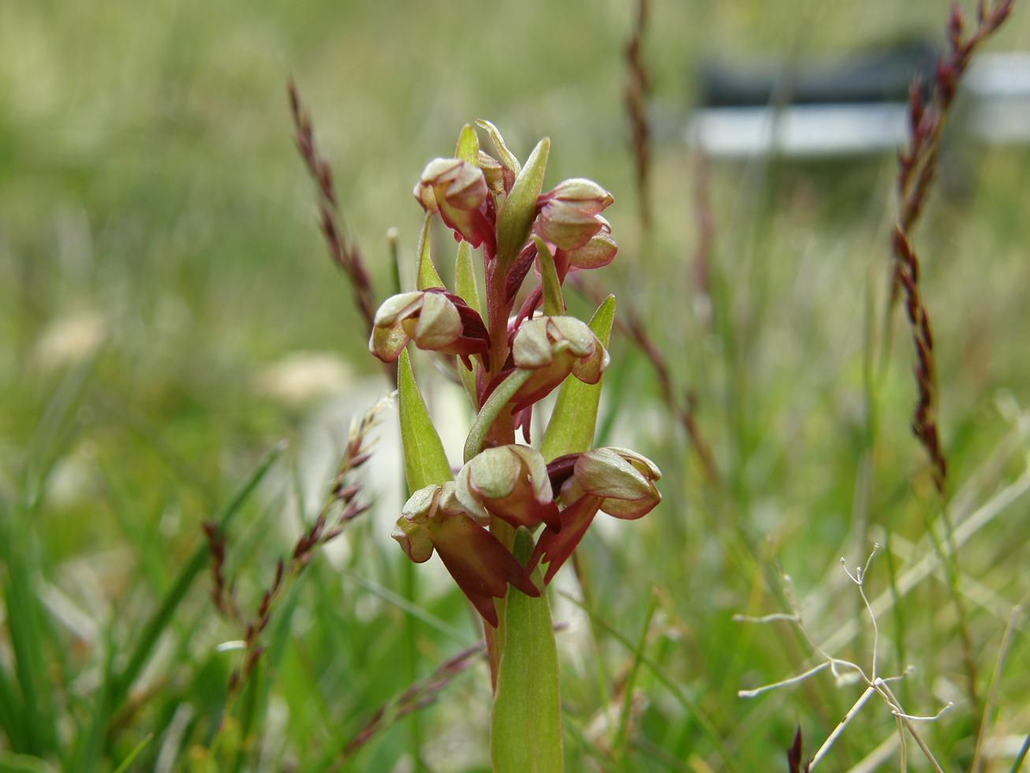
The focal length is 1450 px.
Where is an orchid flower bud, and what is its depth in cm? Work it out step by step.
Pixel: (460, 547)
Edges: (408, 500), (539, 595)
Apparent span = √((539 − 408)² + (595 − 500)²) = 162 px
True span ≈ 1.2 cm
Distance = focal length × true span / apparent span = 1450 × 1.2 / 162 = 10.7 cm
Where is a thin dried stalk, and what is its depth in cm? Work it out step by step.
Pixel: (332, 218)
Edges: (289, 81), (393, 382)
Apparent span = √((393 − 289)² + (382 − 81)²) = 318 px
True span ≈ 3.2 cm
Distance = focal length × true span / apparent span = 1450 × 3.2 / 318 = 14.6 cm
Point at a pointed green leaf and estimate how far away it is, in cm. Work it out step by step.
Pixel: (184, 584)
Edges: (110, 704), (281, 442)
Apparent span = √((281 − 110)² + (704 − 442)²) = 313 px
True span ≈ 3.1 cm
Distance = focal length × true span / apparent span = 1450 × 3.1 / 313 = 14.4 cm
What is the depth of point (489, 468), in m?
0.104
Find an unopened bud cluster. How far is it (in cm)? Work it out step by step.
Pixel: (509, 369)
Edges: (492, 126), (497, 621)
Apparent span = √((497 − 492)² + (621 − 126)²) = 495 px
True span ≈ 3.7 cm
Distance = focal length × true span / apparent span = 1450 × 3.7 / 495 = 10.8 cm
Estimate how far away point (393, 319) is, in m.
0.107
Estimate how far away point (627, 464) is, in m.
0.108
